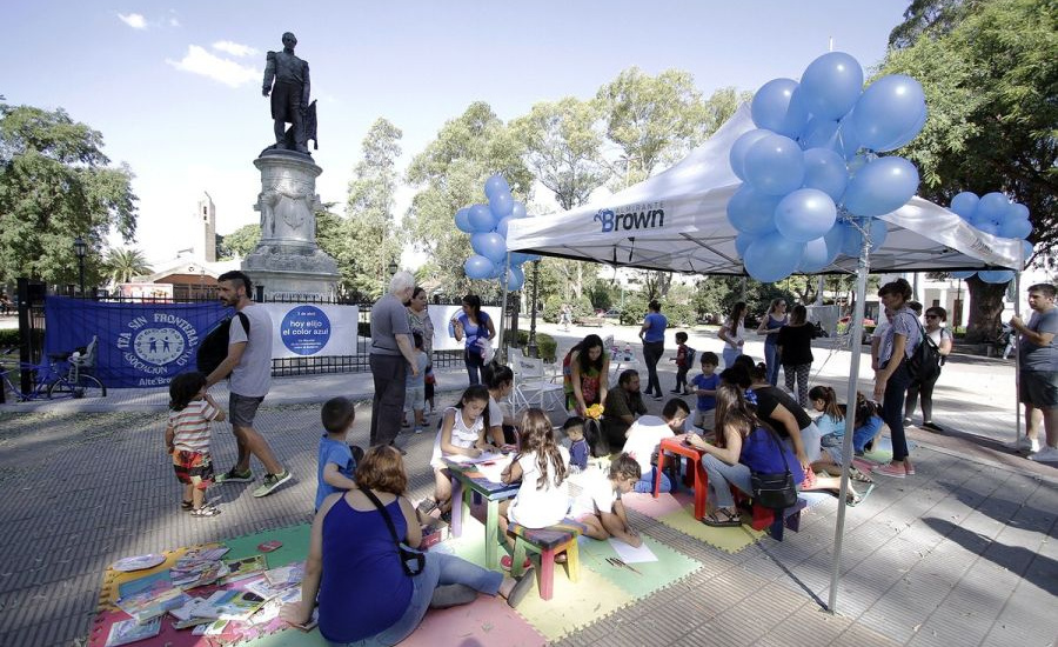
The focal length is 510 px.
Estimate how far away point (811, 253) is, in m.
3.914
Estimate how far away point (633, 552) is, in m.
3.498
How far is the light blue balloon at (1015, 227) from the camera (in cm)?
585.9
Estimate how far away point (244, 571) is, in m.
3.139
